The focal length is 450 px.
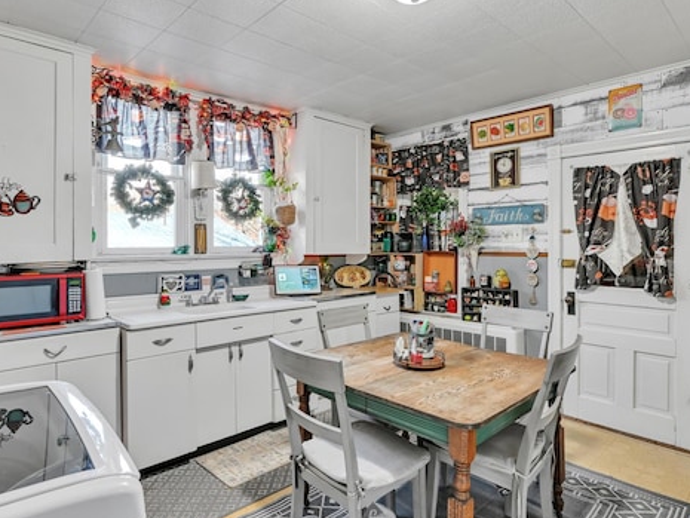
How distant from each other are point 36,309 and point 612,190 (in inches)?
148

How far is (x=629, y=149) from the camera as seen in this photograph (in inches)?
126

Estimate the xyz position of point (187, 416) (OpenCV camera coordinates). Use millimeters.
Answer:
(-977, 965, 2821)

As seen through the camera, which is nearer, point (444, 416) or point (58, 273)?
point (444, 416)

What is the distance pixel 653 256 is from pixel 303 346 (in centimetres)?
253

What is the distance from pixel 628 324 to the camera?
3.28 metres

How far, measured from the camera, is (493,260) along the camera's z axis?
398 cm

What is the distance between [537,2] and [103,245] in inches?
118

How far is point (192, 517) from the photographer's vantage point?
2294mm

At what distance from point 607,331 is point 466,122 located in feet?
6.81

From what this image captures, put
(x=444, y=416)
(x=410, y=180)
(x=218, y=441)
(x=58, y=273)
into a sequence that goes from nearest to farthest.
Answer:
1. (x=444, y=416)
2. (x=58, y=273)
3. (x=218, y=441)
4. (x=410, y=180)

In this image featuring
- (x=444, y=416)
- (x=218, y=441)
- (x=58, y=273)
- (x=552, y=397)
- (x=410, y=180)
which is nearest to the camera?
(x=444, y=416)

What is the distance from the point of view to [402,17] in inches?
89.8

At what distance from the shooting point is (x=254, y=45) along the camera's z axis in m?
2.59

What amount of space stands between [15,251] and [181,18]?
1544 mm

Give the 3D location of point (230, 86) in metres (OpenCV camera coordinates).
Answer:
(-0.86, -1.30, 3.28)

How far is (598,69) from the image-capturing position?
120 inches

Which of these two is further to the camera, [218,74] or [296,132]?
[296,132]

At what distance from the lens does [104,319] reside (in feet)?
8.67

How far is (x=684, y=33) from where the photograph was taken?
2.53 m

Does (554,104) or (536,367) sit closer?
(536,367)

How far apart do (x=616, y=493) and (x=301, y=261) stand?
8.76 ft

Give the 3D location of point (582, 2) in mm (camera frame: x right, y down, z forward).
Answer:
(1163, -1265, 2181)
